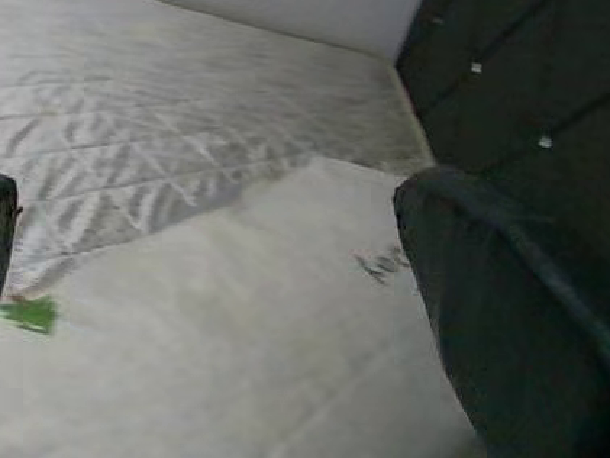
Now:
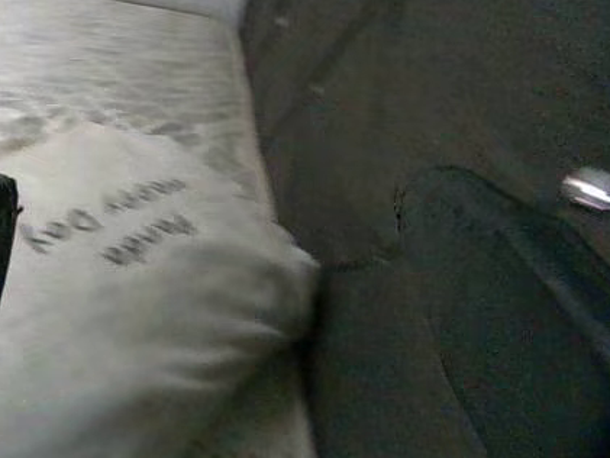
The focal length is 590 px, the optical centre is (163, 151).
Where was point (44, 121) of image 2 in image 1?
[247, 148]
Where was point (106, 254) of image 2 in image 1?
hidden
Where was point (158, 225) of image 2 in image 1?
hidden
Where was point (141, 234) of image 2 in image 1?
hidden
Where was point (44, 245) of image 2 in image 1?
[377, 277]
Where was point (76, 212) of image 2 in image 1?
[388, 248]
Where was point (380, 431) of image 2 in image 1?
out of view
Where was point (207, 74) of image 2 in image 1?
[380, 112]
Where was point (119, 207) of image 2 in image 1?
hidden
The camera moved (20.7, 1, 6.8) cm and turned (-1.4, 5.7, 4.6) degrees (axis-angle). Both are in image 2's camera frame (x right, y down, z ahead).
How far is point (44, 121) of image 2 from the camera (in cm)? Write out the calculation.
Match in image 1: (247, 148)
Lens distortion: small
Without the rotation = (247, 148) rotated by (1.4, -5.7, -4.6) degrees = (187, 129)
Shift in x = 187 - 44 = 143 px
Pixels from centre = 187 - 163 = 24 px
Depth = (focal length * move right - pixels from centre * move ahead) / shift = (590 * 20.7 - 24 * 6.8) / 143 = (12213 - 163.2) / 143 = 12049.8 / 143 = 84.3 cm
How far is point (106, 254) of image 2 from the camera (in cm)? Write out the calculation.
Match in image 1: hidden, so can't triangulate
Depth by eye ≈ 41.2 cm
